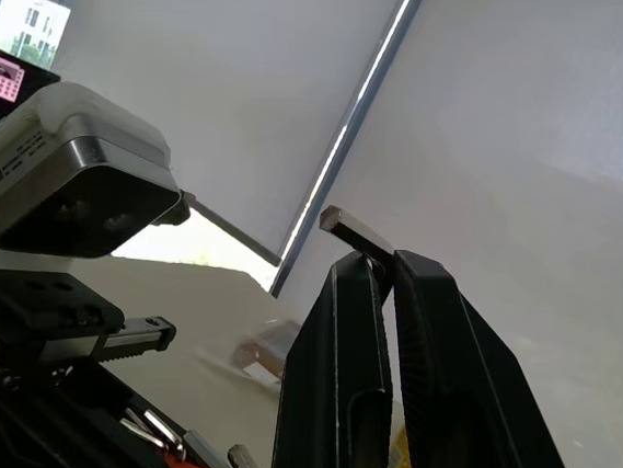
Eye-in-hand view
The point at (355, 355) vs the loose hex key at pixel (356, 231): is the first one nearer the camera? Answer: Yes
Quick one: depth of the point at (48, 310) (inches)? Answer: Roughly 4.9 in
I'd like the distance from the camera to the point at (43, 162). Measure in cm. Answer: Roughly 11.2 cm
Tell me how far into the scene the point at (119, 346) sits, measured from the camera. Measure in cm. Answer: Roughly 15.3 cm
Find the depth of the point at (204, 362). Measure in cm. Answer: Roughly 50.7 cm
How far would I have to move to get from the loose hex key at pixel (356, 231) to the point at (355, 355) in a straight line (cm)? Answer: Roughly 3.2 cm
